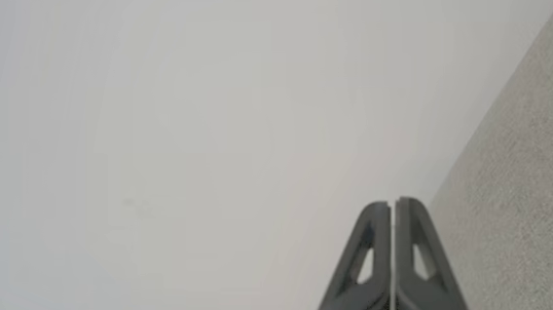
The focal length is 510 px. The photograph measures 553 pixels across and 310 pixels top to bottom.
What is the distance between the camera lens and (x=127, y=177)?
647mm

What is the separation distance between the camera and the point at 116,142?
628 mm

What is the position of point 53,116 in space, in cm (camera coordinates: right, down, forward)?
(-24.7, -4.5, 62.7)

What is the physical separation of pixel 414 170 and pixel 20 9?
46.0cm

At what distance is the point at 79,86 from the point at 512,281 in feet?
1.648

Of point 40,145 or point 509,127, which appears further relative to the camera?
point 40,145

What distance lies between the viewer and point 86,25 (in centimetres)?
57.1

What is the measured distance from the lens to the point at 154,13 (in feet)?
1.826

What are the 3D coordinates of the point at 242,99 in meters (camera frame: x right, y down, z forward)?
(-0.037, -0.062, 0.578)

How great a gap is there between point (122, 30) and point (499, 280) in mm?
455

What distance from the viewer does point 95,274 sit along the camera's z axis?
737 mm

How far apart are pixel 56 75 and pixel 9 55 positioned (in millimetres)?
49

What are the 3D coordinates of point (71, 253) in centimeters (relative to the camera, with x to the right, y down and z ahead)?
(-26.1, 12.7, 72.9)

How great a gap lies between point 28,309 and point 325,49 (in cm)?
56.0

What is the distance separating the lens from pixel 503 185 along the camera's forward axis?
32.8 centimetres

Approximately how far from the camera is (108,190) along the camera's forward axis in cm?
66.1

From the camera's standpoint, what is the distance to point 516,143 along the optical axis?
1.072 ft

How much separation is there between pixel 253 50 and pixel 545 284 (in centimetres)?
39.0

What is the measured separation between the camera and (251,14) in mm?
537
